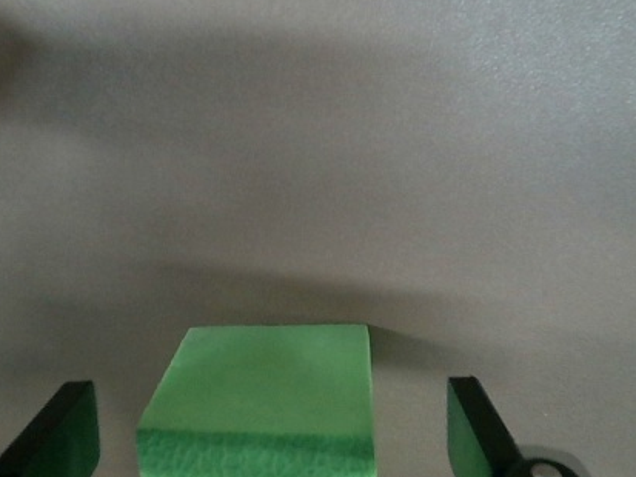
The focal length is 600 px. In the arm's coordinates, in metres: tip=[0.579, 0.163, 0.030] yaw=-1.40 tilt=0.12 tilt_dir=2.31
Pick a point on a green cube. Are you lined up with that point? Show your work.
Green cube: at (261, 430)
Spot straight below the gripper: (274, 386)
Offset right in the picture: about 0.001 m
Offset up in the picture: about 0.006 m (measured in the arm's xy plane; from this camera angle, the point appears below the landing spot)
Picture right, in the arm's axes = (cos(yaw), sin(yaw)) = (cos(-1.40), sin(-1.40)) = (0.170, -0.985)
Picture up, in the arm's axes = (-sin(yaw), cos(yaw)) = (0.985, 0.170)
Move = offset right * picture right + offset up * picture up = 0.001 * (0.170, -0.985) + 0.006 * (0.985, 0.170) = (0.006, 0.000) m
New position = tip + move = (0.579, 0.163) + (0.006, 0.000) = (0.585, 0.163) m
Distance to move = sqrt(0.006^2 + 0.000^2) = 0.006 m
Lined up (within 0.02 m)? 0.006 < 0.02, so yes
